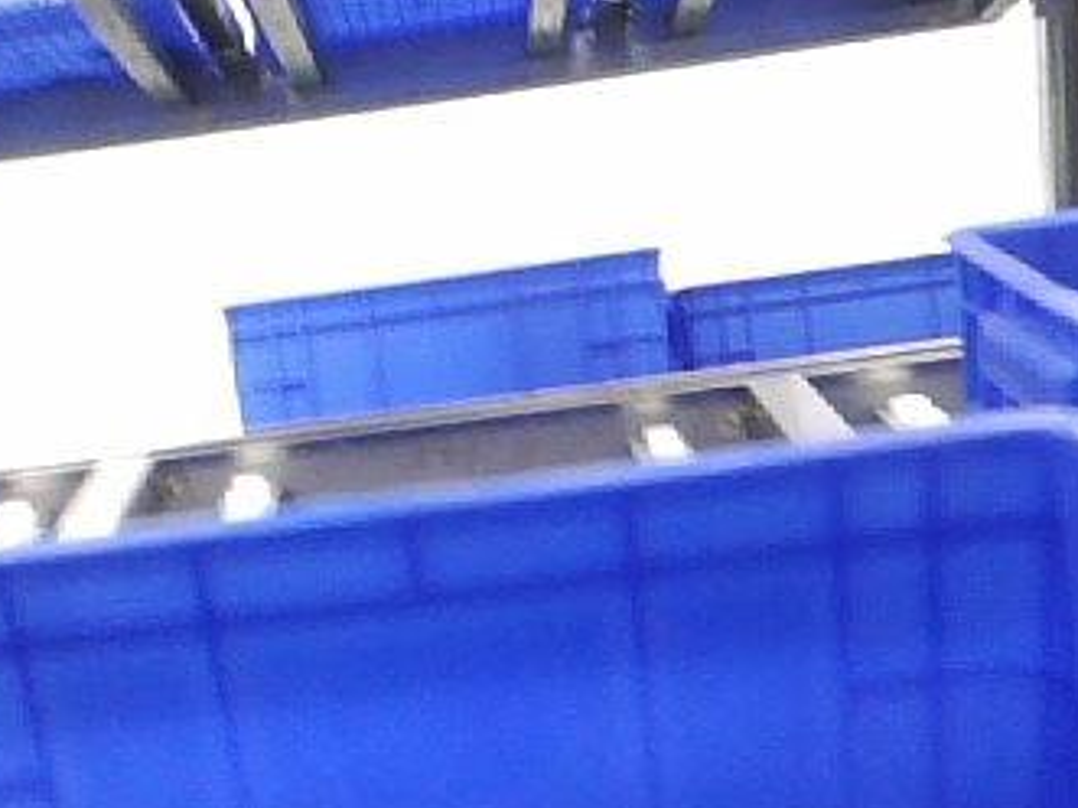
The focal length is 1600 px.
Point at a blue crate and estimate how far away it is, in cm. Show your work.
Location: (509, 330)
Endpoints: (238, 368), (664, 310)
Apparent size = √((664 - 238)² + (368 - 310)²) = 430 px
Actual size ≈ 41.3 cm
Distance = focal length × actual size / apparent size = 1600 × 41.3 / 430 = 153.7 cm
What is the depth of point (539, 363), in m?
1.55
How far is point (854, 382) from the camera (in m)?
1.16
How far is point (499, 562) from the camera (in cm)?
51.1
